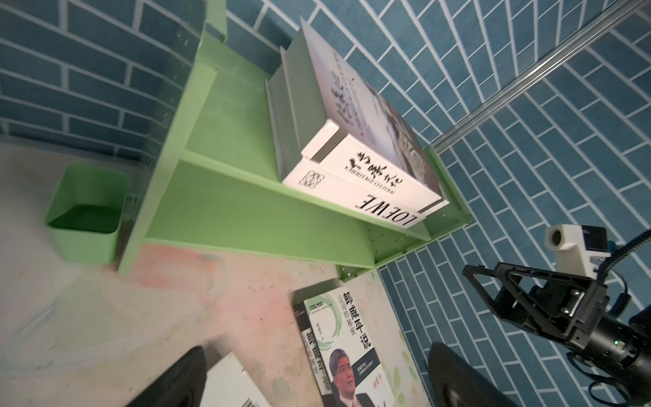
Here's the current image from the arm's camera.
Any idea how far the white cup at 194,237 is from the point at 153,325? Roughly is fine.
I can't see the white cup here.
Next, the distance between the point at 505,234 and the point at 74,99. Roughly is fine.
about 96 centimetres
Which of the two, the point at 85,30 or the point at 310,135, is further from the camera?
the point at 85,30
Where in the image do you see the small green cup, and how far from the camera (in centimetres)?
87,215, 34 centimetres
